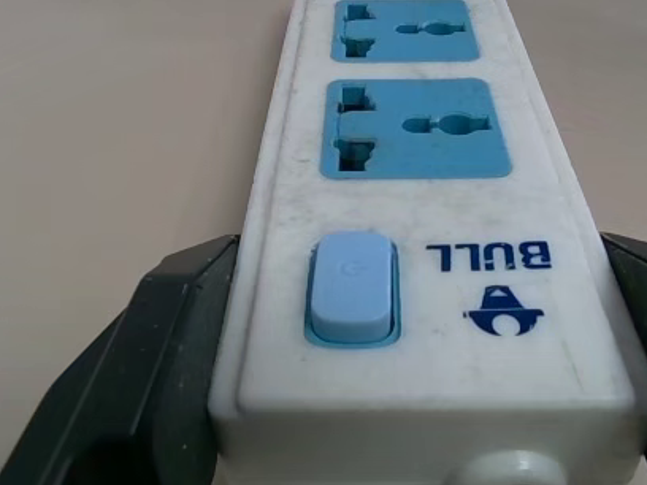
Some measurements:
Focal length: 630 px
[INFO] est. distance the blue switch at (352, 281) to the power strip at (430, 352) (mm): 14
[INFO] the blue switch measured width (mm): 11
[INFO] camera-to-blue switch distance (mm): 85
